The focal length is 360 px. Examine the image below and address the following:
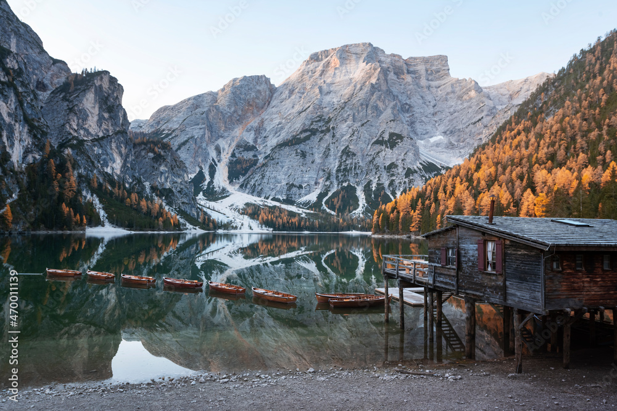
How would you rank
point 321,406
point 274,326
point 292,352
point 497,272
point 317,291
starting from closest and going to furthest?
point 321,406, point 497,272, point 292,352, point 274,326, point 317,291

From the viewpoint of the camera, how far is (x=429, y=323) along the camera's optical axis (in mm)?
29391

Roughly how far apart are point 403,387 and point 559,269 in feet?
31.2

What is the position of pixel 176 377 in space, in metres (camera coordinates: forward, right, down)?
(19.69, -7.17, 9.32)

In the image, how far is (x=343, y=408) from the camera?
15023mm

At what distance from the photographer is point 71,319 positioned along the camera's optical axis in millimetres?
32125

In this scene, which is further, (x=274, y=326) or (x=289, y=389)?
(x=274, y=326)

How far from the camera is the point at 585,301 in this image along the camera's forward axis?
18.1 meters

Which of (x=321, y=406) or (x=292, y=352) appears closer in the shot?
(x=321, y=406)

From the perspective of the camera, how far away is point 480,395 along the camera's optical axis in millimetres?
15656

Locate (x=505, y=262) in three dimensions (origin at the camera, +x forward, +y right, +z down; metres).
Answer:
(19.44, 10.51, 3.04)

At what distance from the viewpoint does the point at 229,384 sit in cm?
1819

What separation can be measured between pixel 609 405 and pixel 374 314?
21625mm

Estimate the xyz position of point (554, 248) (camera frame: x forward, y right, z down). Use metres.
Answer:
(16.89, 11.46, 1.98)

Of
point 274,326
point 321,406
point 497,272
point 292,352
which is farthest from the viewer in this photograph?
point 274,326

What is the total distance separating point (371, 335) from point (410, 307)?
10633 millimetres

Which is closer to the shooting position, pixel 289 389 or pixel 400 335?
pixel 289 389

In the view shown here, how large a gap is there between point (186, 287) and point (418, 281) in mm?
31241

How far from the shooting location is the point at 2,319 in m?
30.3

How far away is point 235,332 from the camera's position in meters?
29.0

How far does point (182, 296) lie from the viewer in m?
43.0

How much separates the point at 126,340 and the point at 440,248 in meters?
23.6

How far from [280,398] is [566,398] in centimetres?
1201
